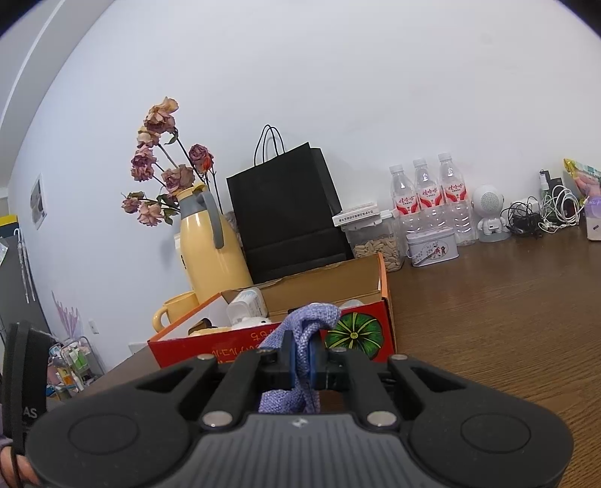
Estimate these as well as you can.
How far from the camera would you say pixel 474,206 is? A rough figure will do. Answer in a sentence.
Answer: The scene depth at pixel 474,206 is 22 inches.
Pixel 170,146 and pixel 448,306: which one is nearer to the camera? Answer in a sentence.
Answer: Out of pixel 170,146 and pixel 448,306, closest to the camera is pixel 448,306.
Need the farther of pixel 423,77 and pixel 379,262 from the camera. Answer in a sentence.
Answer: Checking pixel 423,77 against pixel 379,262, the farther from the camera turns out to be pixel 423,77.
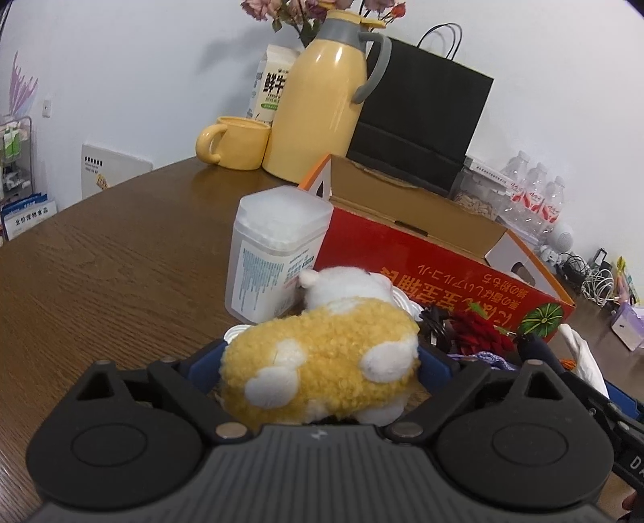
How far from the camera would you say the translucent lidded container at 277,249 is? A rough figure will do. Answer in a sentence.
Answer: The scene depth at the translucent lidded container at 277,249 is 6 inches.
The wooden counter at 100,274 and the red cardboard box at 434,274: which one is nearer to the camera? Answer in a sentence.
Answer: Out of the wooden counter at 100,274 and the red cardboard box at 434,274, closest to the camera is the wooden counter.
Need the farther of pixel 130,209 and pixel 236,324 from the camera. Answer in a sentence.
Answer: Checking pixel 130,209 against pixel 236,324, the farther from the camera turns out to be pixel 130,209.
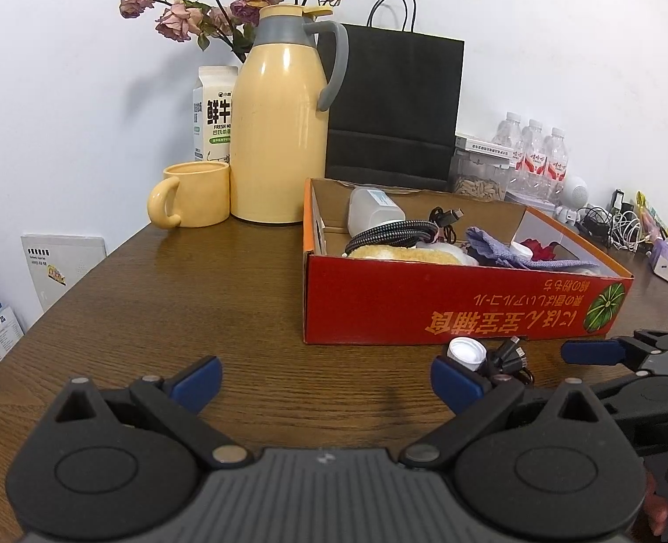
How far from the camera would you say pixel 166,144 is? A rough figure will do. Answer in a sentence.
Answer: The scene depth at pixel 166,144 is 25 inches.
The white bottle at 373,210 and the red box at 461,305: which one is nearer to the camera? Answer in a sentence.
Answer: Out of the white bottle at 373,210 and the red box at 461,305, closest to the camera is the red box.
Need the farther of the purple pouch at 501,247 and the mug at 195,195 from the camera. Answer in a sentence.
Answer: Checking the purple pouch at 501,247 against the mug at 195,195, the farther from the camera turns out to be the mug.
